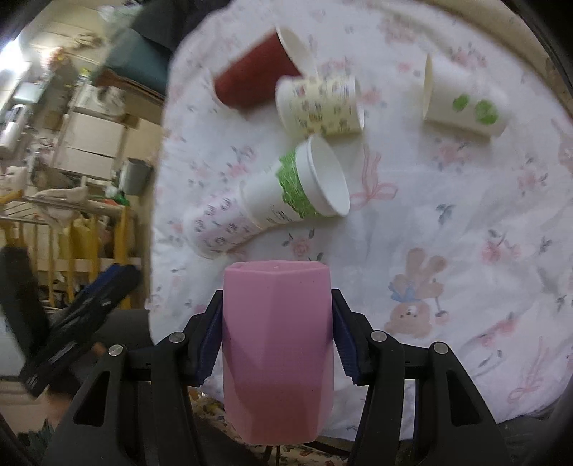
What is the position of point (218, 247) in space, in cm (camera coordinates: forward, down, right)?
(22.2, 1.0, -6.1)

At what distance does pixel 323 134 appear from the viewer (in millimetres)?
197

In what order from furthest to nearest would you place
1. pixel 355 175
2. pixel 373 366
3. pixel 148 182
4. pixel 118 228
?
pixel 148 182
pixel 118 228
pixel 355 175
pixel 373 366

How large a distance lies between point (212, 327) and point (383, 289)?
0.484 feet

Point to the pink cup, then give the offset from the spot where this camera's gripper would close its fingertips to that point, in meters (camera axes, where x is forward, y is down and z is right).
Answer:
[278,351], offset (-0.045, 0.011, -0.001)

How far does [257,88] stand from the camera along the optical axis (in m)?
0.217

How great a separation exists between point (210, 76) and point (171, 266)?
0.359m

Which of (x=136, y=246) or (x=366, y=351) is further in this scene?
(x=136, y=246)

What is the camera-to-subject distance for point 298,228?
0.738 ft

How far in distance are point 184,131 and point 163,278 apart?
0.250m

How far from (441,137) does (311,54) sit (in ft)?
0.697

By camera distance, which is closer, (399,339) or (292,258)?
(399,339)

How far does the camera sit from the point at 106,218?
1598 millimetres

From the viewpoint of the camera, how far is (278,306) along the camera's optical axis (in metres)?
0.085

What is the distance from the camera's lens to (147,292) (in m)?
1.311

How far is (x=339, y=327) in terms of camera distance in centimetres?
9.0

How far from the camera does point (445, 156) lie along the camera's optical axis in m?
0.150

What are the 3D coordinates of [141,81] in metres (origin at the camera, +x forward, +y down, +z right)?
(0.351, -0.374, -0.325)
